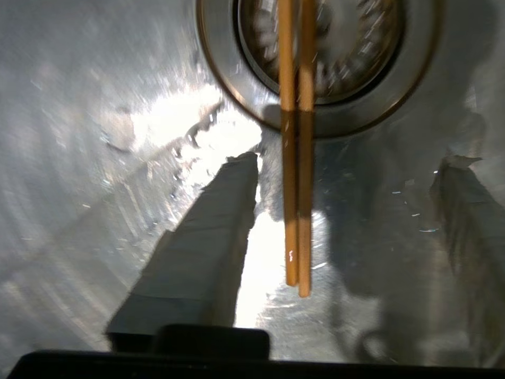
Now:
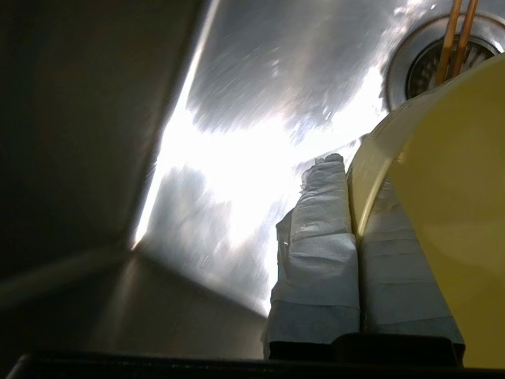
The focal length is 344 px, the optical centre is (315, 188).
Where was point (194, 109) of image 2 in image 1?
out of view
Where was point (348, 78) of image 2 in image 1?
[125, 49]
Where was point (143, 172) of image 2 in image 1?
out of view
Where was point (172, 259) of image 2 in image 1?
out of view
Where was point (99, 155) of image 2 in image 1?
out of view
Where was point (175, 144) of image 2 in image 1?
out of view
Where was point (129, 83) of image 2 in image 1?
out of view
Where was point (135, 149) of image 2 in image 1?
out of view
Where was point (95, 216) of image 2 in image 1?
out of view
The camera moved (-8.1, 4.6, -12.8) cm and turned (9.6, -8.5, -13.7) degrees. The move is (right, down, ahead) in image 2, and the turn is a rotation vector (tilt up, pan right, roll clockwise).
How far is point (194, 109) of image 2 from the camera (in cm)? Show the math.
Match in image 1: out of view, so can't triangulate
Depth by eye ≈ 34.3 cm
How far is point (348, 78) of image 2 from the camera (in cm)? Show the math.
Match in image 1: (125, 49)
Lens distortion: small
Without the rotation = (125, 49) rotated by (-9.6, 8.5, 13.7) degrees = (222, 88)
Shift in x = 222 − 348 = -126 px
Pixels from centre = 222 − 315 = -93 px
Depth = (focal length × move right − pixels from centre × move ahead) / shift = (344 × (-8.1) − (-93) × (-12.8)) / (-126) = (-2786.4 − 1190.4) / (-126) = -3976.8 / (-126) = 31.6 cm
